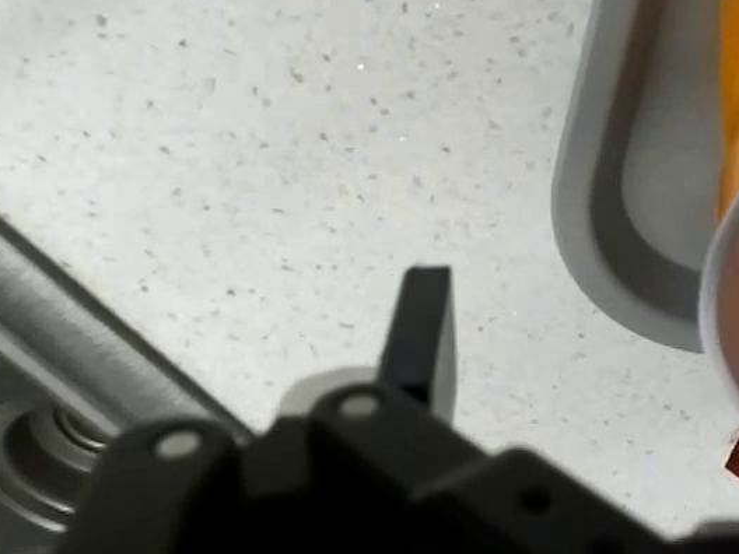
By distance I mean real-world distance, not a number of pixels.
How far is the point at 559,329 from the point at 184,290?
0.120m

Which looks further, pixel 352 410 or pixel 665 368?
pixel 665 368

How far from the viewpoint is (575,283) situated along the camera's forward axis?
29.4 cm

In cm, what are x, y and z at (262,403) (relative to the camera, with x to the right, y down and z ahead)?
(-3.5, 4.3, 36.8)

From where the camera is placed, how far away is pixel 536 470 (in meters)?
0.094

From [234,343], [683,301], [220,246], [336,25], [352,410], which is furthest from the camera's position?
[234,343]

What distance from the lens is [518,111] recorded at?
0.281 meters

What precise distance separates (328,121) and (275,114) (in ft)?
0.049

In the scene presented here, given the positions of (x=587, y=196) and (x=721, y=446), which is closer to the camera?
(x=587, y=196)

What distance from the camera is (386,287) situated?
12.91 inches

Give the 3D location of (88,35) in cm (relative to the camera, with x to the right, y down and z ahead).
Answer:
(-7.4, -6.5, 28.6)

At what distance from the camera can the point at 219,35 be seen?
0.919 ft

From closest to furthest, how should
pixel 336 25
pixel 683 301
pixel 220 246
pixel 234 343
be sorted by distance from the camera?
pixel 336 25 < pixel 683 301 < pixel 220 246 < pixel 234 343

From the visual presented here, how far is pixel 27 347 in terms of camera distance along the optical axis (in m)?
0.366

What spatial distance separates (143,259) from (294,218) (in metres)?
0.051

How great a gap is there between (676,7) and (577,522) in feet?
0.648

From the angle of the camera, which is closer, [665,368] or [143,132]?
[143,132]

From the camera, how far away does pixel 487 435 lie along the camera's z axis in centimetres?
36.4

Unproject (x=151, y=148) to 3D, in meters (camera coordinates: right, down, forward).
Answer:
(-0.062, -0.037, 0.307)

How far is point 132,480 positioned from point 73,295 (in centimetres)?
25.0

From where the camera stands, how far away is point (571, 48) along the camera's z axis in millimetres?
266

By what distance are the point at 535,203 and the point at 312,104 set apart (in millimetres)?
71

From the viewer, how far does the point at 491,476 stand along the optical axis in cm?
9.4
